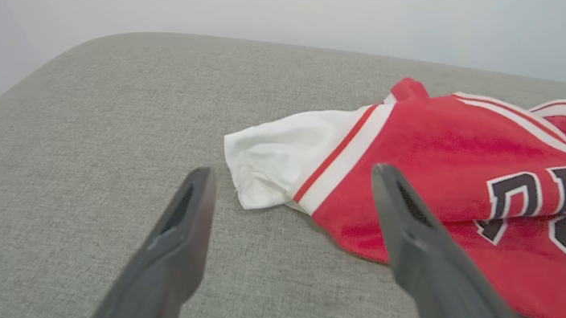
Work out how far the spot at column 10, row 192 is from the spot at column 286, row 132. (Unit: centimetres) About 18.4 centimetres.
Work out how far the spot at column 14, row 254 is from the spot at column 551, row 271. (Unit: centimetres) About 28.8 centimetres.
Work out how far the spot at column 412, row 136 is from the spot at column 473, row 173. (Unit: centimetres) About 4.1 centimetres.
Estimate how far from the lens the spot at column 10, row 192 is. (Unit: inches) About 10.2 inches.
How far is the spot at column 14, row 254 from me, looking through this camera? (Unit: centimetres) About 22.5 centimetres.
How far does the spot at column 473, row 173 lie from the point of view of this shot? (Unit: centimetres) About 21.5 centimetres.
